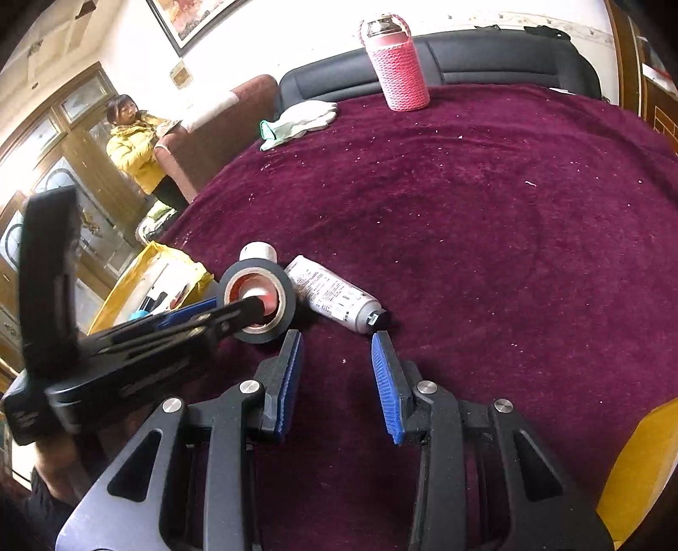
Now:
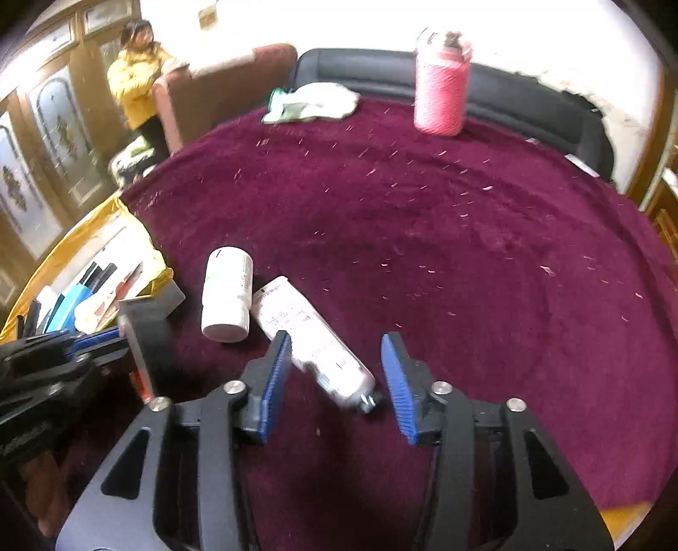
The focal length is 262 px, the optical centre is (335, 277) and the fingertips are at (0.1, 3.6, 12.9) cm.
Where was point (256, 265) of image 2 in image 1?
[278, 254]
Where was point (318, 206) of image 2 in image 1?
[319, 198]
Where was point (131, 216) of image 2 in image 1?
[171, 250]
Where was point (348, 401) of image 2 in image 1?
[358, 319]
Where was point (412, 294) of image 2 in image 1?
[407, 236]
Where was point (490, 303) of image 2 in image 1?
[479, 225]
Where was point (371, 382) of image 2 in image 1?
[376, 302]
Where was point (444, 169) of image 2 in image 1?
[420, 135]
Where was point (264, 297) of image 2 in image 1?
[288, 273]
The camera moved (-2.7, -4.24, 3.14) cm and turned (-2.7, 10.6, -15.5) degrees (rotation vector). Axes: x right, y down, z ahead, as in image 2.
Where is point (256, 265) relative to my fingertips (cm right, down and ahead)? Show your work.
Same point in image 1: (278, 254)
Lens distortion: small
Without the rotation = (278, 254) rotated by (2.7, -10.6, 15.5) degrees = (235, 218)
Disparity in y = 218 - 265 = -47 px
Pixels from centre = 218 - 277 = -59 px
Depth = (focal length * move down - pixels from centre * move ahead) / disparity = (262 * (-4.24) - (-59) * 3.14) / (-47) = (-1110.88 - (-185.26)) / (-47) = -925.62 / (-47) = 19.7 cm
Right of the camera ≈ -6.1 cm
Down from the camera ≈ -0.9 cm
From the fingertips = (right, down, depth) - fingertips = (-6.1, -0.9, 19.7) - (0.1, 3.6, 12.9) = (-6.2, -4.5, 6.8) cm
Would the fingertips close on that exact spot? no
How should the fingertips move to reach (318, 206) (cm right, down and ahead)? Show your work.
Same point in image 1: (319, 198)
Lens distortion: small
Without the rotation = (319, 198) rotated by (2.7, -10.6, 15.5) degrees = (294, 174)
Disparity in y = 174 - 206 = -32 px
Pixels from centre = 174 - 277 = -103 px
Depth = (focal length * move down - pixels from centre * move ahead) / disparity = (262 * (-4.24) - (-103) * 3.14) / (-32) = (-1110.88 - (-323.42)) / (-32) = -787.46 / (-32) = 24.6 cm
Right of the camera ≈ -1.7 cm
Down from the camera ≈ -6.8 cm
From the fingertips = (right, down, depth) - fingertips = (-1.7, -6.8, 24.6) - (0.1, 3.6, 12.9) = (-1.8, -10.4, 11.7) cm
Would the fingertips close on that exact spot? no
